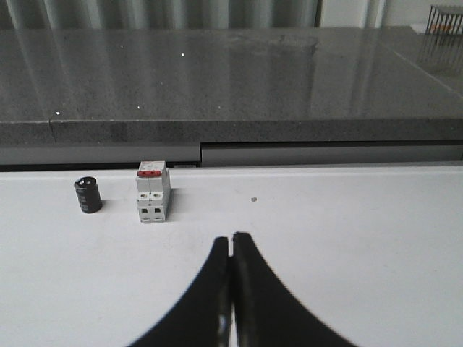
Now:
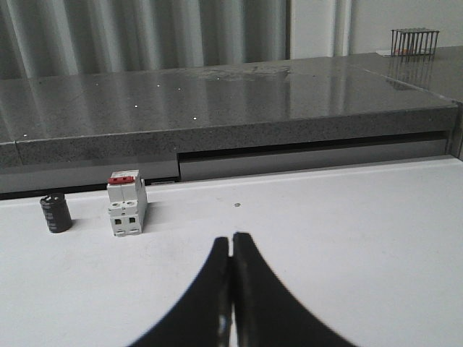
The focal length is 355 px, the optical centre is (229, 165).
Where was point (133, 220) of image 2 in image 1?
[158, 210]
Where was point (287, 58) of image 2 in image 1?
[316, 24]
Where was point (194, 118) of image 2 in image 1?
[219, 106]
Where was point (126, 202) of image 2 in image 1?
[153, 194]
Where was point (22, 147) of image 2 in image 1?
[55, 127]
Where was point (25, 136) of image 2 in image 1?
[58, 114]
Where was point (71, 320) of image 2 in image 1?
[106, 305]
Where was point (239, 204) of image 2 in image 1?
[255, 199]
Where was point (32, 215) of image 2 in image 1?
[66, 192]
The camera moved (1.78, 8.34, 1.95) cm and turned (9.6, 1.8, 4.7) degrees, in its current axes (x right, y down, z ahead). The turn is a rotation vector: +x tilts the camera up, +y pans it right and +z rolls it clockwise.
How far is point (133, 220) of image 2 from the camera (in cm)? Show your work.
Same point in image 1: (158, 210)
Lens distortion: small
Corrected for the turn = (158, 210) rotated by (-9.6, -1.8, -4.7) degrees = (150, 279)
Disparity in y = 279 − 220 = 59 px
Pixels from centre = 279 − 165 = 114 px
Depth = (focal length × move down − pixels from centre × move ahead) ÷ disparity = (355 × 8.34 − 114 × 1.95) ÷ 59 = (2960.7 − 222.3) ÷ 59 = 2738.4 ÷ 59 = 46.4 cm
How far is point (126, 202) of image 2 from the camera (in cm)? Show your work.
Same point in image 1: (153, 194)
Lens distortion: small
Corrected for the turn = (153, 194) rotated by (-9.6, -1.8, -4.7) degrees = (144, 263)
Disparity in y = 263 − 202 = 61 px
Pixels from centre = 263 − 165 = 98 px
Depth = (focal length × move down − pixels from centre × move ahead) ÷ disparity = (355 × 8.34 − 98 × 1.95) ÷ 61 = (2960.7 − 191.1) ÷ 61 = 2769.6 ÷ 61 = 45.4 cm
